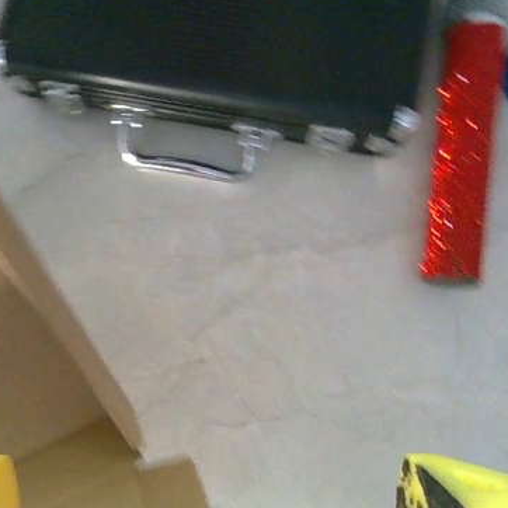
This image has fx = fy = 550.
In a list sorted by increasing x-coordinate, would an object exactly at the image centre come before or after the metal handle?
After
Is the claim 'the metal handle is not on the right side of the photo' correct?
Yes
